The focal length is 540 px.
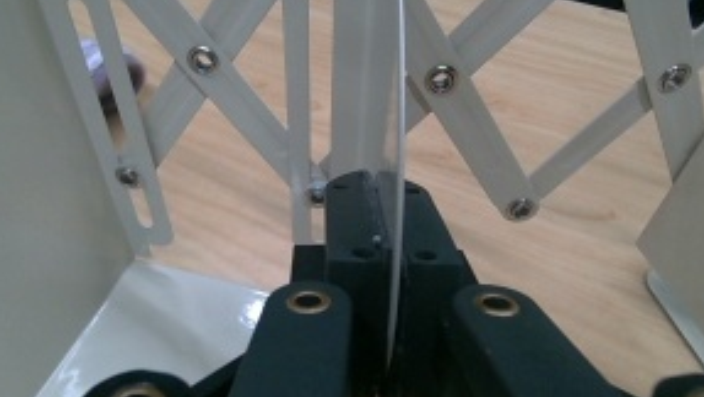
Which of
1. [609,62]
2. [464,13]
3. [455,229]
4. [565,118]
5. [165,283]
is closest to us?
[165,283]

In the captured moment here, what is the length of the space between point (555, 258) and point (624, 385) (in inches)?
2.35

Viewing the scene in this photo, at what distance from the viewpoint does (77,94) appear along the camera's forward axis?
0.557 ft

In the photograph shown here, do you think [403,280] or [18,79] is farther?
[18,79]

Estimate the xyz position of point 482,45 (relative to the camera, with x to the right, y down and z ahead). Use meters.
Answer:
(0.036, -0.043, 0.150)

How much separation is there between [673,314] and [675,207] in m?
0.050

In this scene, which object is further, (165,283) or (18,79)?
(165,283)

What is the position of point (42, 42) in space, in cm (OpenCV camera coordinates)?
(-9.6, -4.8, 16.1)

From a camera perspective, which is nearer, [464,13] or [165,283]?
[165,283]

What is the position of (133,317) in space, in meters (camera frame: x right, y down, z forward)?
(-0.087, 0.047, 0.207)

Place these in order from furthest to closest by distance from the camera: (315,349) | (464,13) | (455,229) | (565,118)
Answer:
(464,13) > (565,118) > (455,229) > (315,349)

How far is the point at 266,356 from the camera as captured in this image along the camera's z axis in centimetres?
6.1

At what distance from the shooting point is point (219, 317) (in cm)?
20.8

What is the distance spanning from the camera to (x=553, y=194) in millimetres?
267

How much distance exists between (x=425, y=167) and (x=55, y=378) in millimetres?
190

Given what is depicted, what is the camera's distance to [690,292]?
19.3 centimetres

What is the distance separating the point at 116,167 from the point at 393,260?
0.137 meters

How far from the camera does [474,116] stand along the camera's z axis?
15.7 centimetres

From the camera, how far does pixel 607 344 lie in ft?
0.677

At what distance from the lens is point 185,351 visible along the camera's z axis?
197 millimetres

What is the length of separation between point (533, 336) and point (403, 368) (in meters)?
0.024

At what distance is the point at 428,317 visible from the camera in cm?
8.1
